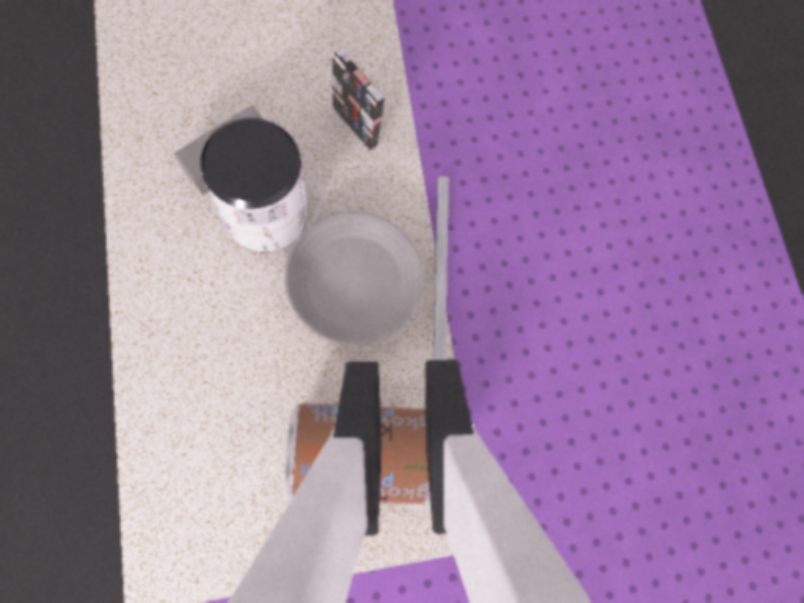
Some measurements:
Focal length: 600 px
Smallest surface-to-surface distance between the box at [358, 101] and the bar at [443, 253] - 6.6 centimetres
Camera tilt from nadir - 15 degrees
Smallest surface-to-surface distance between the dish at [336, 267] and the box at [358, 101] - 7.1 centimetres
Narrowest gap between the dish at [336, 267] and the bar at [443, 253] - 1.9 centimetres
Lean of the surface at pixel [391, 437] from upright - 70 degrees
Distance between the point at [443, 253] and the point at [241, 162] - 20.1 centimetres
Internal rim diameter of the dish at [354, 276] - 11.7 centimetres
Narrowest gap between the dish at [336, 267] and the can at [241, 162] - 0.5 centimetres
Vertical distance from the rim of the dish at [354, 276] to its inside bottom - 1.9 centimetres
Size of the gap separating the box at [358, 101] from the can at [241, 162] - 7.8 centimetres
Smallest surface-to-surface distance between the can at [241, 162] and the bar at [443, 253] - 12.0 centimetres
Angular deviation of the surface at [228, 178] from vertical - 90 degrees
